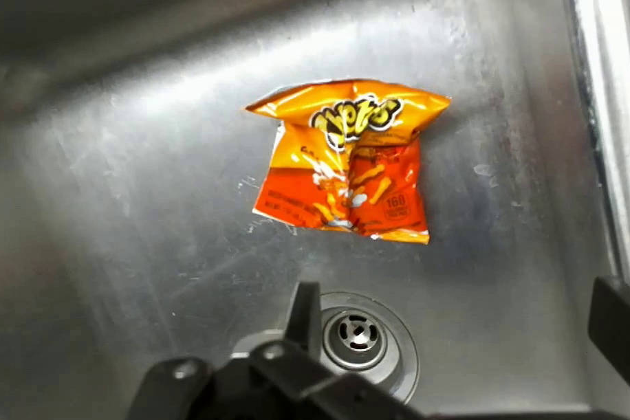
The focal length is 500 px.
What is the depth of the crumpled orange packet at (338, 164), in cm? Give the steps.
Actual size ≈ 9.8 cm
Opposite edges: (329, 230), (351, 79)
Apparent size = sqrt((351 - 329)^2 + (230 - 79)^2) = 153 px
Distance from the camera = focal length * actual size / apparent size = 500 * 9.8 / 153 = 32.0 cm
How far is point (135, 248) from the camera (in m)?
0.391
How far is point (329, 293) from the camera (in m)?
0.383
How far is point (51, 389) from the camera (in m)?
0.347
